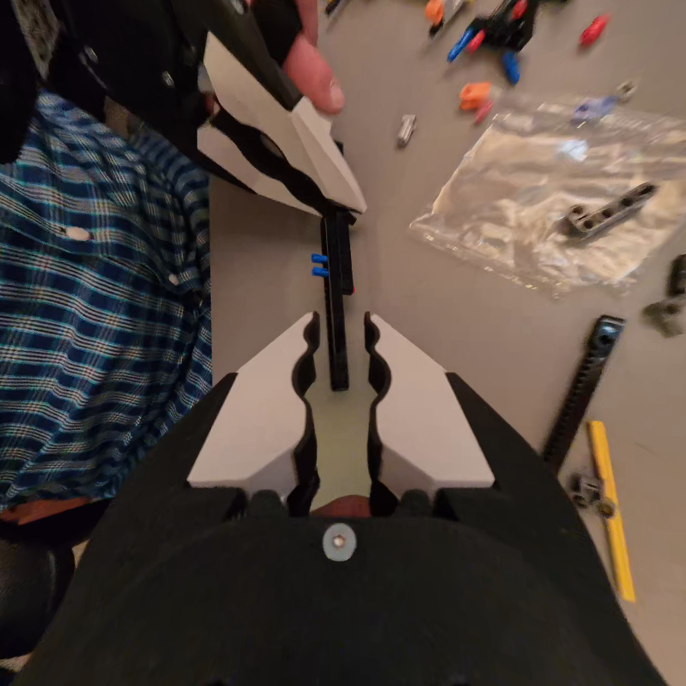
Prompt: Would you say the black toothed rack @ (582, 389) or the blue pins @ (320, 272) is farther from the camera?
Response: The blue pins, it's more distant.

Prompt: am i right that the grey beam @ (609, 213) is further from camera than the point at (119, 138)
Response: no

Prompt: What's the length of the vector from the grey beam @ (609, 213) to the yellow strip @ (619, 537)?
Response: Estimated: 14.2 centimetres.

Prompt: What's the camera depth reading for the plaid sleeve @ (93, 297)?
Response: 19.2 centimetres.

Prompt: Depth to the point at (511, 296), please.
Response: Around 15.3 centimetres.

Prompt: So how far away from us is the point at (655, 36) in this picture?
Response: About 13.7 centimetres.

Prompt: Tell me whether the yellow strip @ (619, 537) is closer to the camera than the point at (545, 637).
Response: no

Prompt: Relative to the camera, is the point at (28, 438) farther off than the point at (651, 138)?
Response: yes

